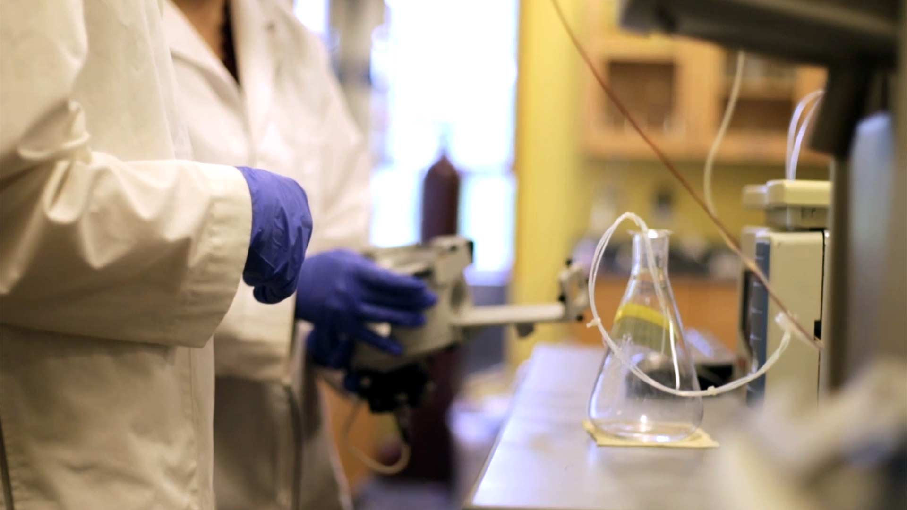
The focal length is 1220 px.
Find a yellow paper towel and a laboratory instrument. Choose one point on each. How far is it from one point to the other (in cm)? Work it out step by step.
Yellow paper towel: at (620, 441), depth ≈ 106.2 cm
Laboratory instrument: at (445, 321), depth ≈ 139.4 cm
Gap across the image ≈ 17.8 cm
Depth gap = 139.4 − 106.2 = 33.2 cm
Total distance = √(gap across the image² + depth gap²) = √(17.8² + 33.2²) = 37.7 cm
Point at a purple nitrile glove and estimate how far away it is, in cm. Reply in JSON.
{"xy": [355, 304], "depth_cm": 138.4}
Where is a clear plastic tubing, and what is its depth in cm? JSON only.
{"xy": [665, 304], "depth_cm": 110.0}
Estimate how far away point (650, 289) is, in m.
1.10
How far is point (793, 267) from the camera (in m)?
1.12
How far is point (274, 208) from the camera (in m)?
1.10
